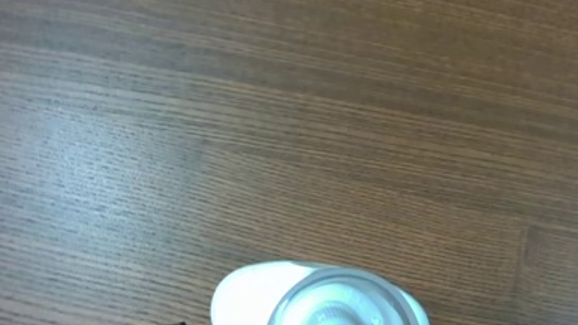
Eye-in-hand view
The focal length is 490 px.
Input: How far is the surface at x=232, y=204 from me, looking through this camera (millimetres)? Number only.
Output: 235
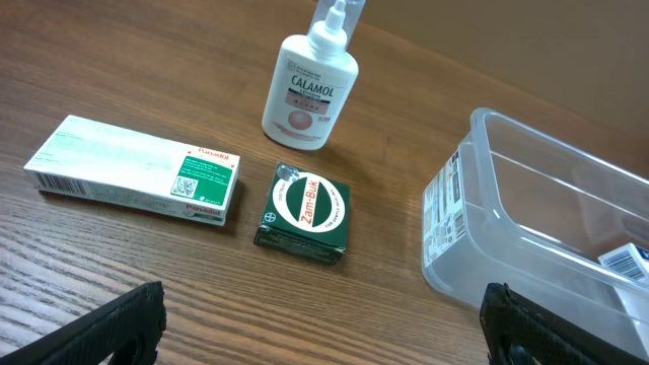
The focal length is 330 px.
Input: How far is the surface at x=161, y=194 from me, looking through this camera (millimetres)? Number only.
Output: 207
